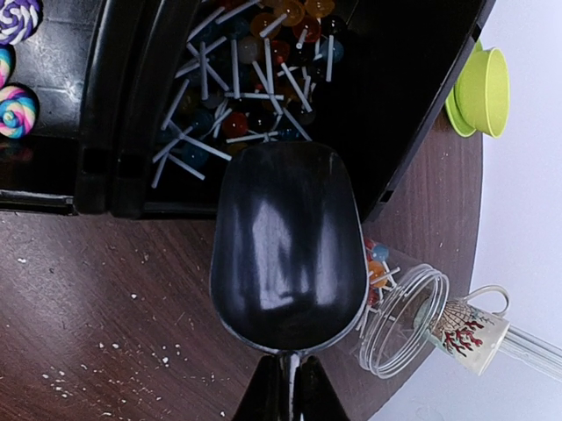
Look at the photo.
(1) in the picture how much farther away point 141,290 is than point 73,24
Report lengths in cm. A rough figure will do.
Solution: 7cm
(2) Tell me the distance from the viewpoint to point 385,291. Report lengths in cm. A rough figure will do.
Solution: 17cm
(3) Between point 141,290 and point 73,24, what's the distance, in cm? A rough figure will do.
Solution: 16cm
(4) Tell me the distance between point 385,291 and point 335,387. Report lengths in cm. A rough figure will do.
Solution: 25cm
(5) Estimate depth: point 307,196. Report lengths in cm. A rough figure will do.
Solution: 11cm
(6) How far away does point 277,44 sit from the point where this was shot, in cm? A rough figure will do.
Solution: 13cm
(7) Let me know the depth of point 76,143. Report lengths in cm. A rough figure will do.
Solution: 12cm
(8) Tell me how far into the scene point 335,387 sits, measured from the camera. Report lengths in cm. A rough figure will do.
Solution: 34cm
